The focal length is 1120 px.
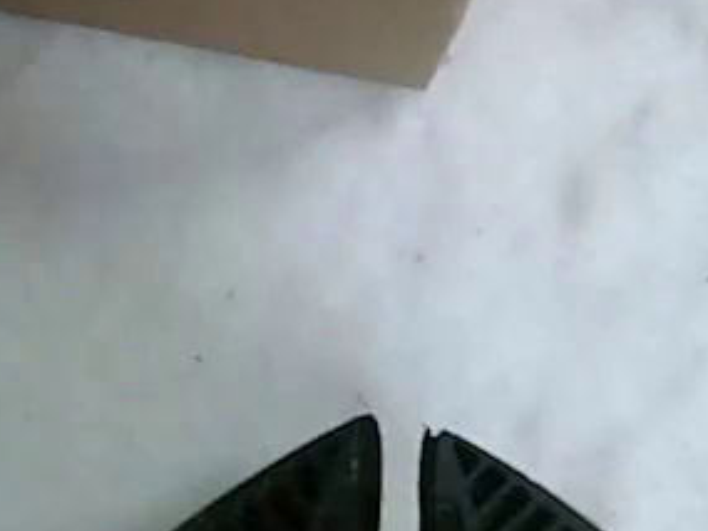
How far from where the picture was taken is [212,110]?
14.8 centimetres

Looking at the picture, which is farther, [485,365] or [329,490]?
[485,365]

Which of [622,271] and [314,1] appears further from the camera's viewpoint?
[622,271]

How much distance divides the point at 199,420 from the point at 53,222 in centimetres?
3.1

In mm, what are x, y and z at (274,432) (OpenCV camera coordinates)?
(-10, 21, 143)

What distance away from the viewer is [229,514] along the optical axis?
0.383ft

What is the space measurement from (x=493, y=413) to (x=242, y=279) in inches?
1.44

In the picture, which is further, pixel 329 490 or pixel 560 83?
pixel 560 83

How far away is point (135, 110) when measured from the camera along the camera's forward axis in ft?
0.48

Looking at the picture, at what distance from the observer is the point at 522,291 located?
5.72 inches

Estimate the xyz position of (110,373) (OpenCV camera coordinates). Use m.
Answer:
(-0.030, 0.014, 0.144)

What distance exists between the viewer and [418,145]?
0.483ft

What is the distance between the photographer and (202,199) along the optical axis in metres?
0.15

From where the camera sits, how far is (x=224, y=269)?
14.5 cm

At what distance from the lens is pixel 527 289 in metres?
0.14

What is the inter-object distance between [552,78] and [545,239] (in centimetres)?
2.1

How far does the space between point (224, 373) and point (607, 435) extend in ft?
0.17

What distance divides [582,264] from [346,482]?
0.153ft

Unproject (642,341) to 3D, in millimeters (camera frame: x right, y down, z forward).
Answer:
(38, 10, 145)

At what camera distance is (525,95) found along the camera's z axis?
148mm

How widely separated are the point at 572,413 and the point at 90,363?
6.2 cm
